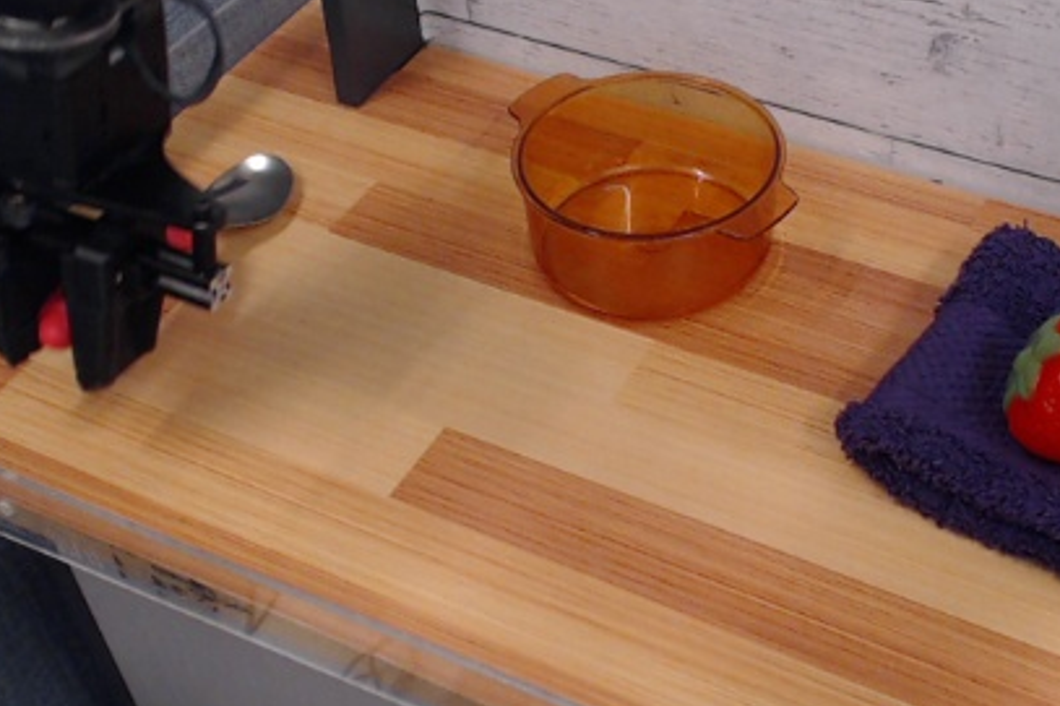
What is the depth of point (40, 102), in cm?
40.2
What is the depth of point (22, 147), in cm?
41.3
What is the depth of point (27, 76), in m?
0.399
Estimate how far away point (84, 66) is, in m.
0.404
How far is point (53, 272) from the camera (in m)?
0.466
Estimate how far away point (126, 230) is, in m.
0.426
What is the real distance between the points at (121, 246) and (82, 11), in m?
0.064
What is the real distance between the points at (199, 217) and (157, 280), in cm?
2.6
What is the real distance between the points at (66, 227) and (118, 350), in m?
0.036
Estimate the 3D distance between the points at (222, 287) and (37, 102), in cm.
6.7
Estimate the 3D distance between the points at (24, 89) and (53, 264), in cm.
7.7
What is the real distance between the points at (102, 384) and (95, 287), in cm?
3.6
